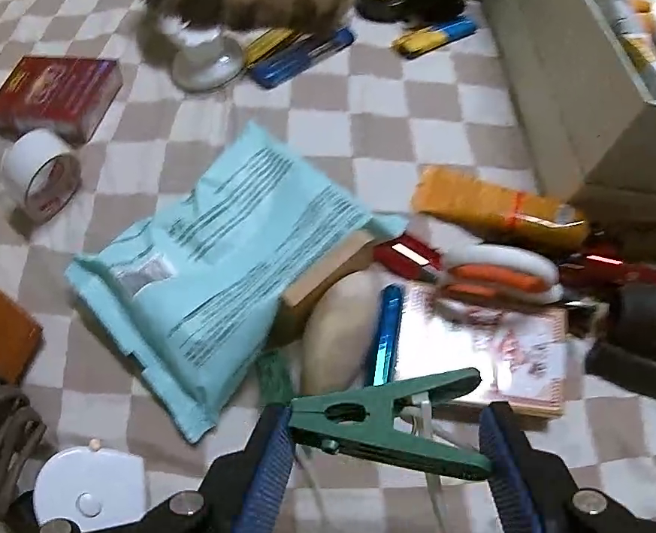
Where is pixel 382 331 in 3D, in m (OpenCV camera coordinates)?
(0.025, 0.030, 0.216)

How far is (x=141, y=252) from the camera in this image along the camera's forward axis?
0.205 m

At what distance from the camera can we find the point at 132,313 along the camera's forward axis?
0.194 m

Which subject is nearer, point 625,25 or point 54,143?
point 625,25

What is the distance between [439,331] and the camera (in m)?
0.217

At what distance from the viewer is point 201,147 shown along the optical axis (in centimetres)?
26.8

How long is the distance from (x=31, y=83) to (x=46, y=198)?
93 mm

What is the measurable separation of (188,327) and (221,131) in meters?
0.139

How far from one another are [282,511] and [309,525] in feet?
0.043

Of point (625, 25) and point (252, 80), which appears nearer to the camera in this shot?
point (625, 25)

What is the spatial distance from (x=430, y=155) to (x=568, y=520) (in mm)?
246

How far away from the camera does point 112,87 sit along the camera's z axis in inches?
10.71

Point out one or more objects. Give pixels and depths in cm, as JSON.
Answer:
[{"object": "pale blue padded mailer", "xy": [223, 263], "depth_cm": 21.2}, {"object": "checkered beige-and-white counter", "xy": [103, 7], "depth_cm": 32.0}, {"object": "red rectangular carton", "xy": [54, 88], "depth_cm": 24.9}, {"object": "white open-topped box", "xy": [546, 30], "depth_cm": 24.5}, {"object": "green plastic clothes peg", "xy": [388, 419], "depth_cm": 11.2}]

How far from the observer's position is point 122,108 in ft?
0.906

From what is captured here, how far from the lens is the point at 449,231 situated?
0.844 ft

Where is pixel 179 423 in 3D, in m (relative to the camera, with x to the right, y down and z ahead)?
(-0.067, 0.068, 0.190)

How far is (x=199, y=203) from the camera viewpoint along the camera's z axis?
8.63 inches

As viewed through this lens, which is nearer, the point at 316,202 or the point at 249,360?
the point at 249,360
